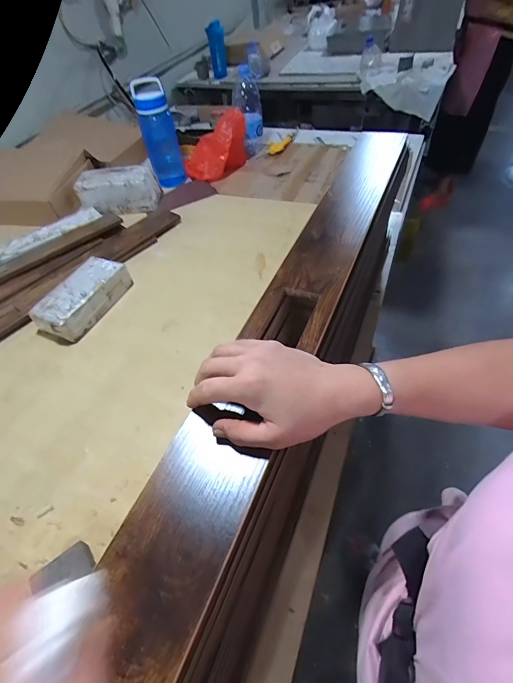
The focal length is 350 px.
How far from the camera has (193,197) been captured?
1.122 meters

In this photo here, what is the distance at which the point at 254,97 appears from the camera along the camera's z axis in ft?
3.842

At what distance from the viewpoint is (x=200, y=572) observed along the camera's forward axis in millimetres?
243

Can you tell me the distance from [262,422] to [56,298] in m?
0.632

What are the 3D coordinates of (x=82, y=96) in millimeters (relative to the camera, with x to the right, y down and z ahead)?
(-759, -1068, 1536)

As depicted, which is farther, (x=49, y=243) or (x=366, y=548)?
(x=366, y=548)

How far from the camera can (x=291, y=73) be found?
70.60 inches

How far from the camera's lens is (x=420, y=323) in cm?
186.5

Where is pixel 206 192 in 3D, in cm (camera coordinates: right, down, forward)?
(-15.9, -47.4, 112.0)

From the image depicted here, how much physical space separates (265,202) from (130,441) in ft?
2.435

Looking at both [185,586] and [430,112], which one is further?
[430,112]

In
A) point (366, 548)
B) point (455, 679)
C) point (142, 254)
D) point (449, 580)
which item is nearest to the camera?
point (455, 679)

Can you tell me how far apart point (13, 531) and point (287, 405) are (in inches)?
19.39

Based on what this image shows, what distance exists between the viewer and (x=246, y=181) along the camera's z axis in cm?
113.3

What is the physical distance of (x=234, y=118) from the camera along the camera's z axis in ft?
3.514

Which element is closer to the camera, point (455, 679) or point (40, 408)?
point (455, 679)

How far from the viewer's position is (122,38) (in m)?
1.565

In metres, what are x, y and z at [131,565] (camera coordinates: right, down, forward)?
(-0.089, 0.159, 0.249)

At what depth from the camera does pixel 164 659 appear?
21.5 cm

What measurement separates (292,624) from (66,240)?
37.75 inches

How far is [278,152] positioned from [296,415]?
1.170 meters

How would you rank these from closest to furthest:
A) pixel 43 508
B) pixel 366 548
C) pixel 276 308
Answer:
pixel 276 308 → pixel 43 508 → pixel 366 548

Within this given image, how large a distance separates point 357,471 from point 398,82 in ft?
5.469
